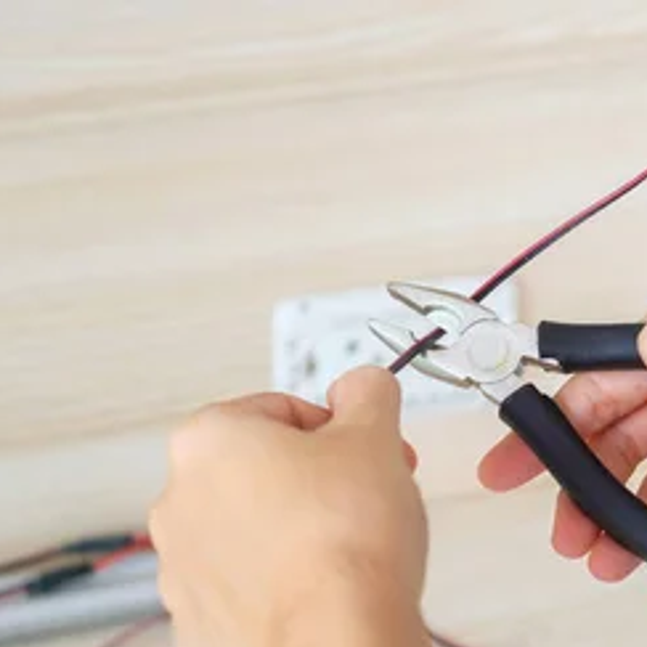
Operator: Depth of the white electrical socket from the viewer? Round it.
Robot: Around 1.10m.
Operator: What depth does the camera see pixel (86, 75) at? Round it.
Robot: Around 1.00m.
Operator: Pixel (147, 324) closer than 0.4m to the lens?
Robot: No.
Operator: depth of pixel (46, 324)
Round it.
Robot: Around 1.04m.
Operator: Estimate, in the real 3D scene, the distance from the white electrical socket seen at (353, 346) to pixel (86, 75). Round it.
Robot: Around 0.19m.
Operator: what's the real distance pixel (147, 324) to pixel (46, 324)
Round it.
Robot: Around 0.05m.
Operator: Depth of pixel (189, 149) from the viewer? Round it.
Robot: Around 1.04m.
